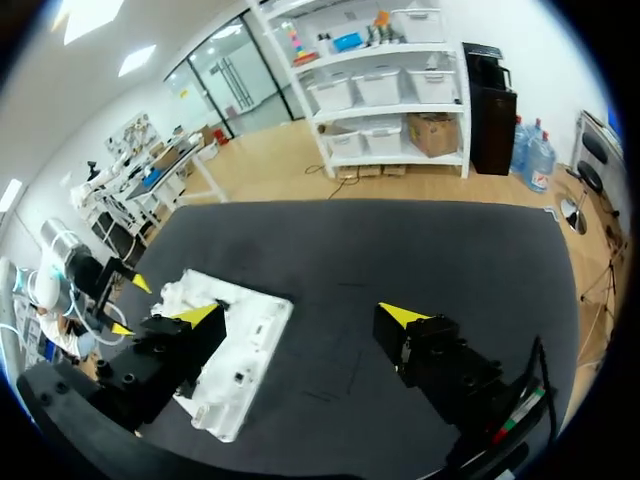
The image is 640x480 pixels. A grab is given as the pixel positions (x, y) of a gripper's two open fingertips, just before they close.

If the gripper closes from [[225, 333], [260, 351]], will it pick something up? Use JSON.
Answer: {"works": false, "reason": "finger_hits_object"}

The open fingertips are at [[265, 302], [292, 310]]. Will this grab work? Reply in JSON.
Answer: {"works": false, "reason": "misses"}

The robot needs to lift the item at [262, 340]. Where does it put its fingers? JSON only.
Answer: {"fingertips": [[247, 329], [290, 337]]}

